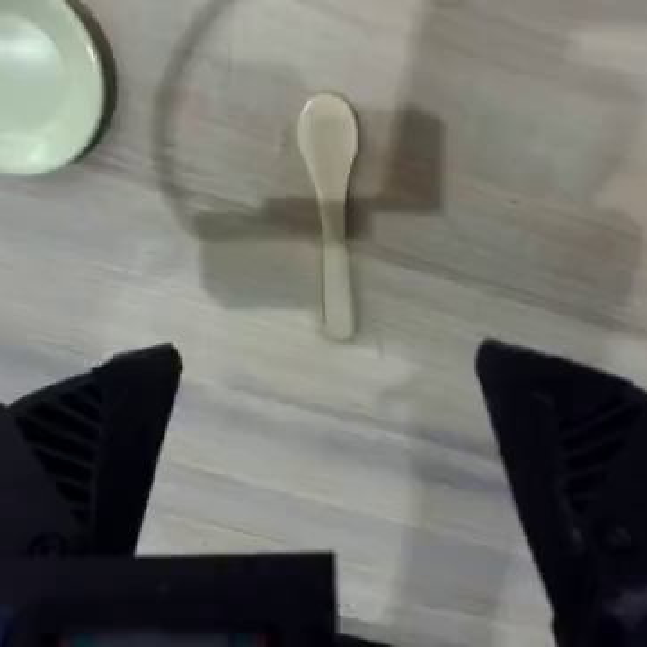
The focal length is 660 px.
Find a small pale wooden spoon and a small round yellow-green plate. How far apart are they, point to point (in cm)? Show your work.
Small pale wooden spoon: at (327, 124), depth ≈ 26.9 cm
Small round yellow-green plate: at (0, 62), depth ≈ 26.2 cm
Offset in the image plane ≈ 13.3 cm
Depth offset = 26.9 − 26.2 = 0.7 cm
Distance = √(offset in the image plane² + depth offset²) = √(13.3² + 0.7²) = 13.3 cm
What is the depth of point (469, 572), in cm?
38.3
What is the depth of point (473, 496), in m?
0.357
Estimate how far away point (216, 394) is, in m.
0.333
